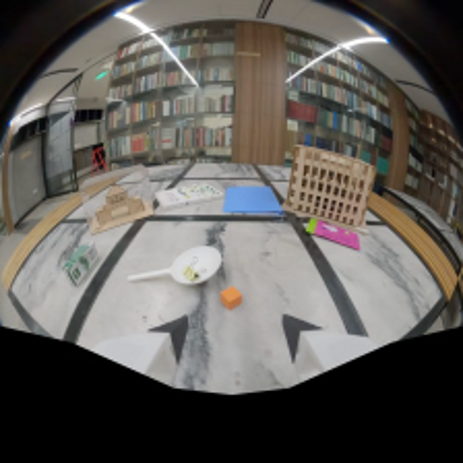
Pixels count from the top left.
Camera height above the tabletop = 11.4 inches
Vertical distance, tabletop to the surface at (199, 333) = 0.0 inches
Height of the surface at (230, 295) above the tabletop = 1.2 inches
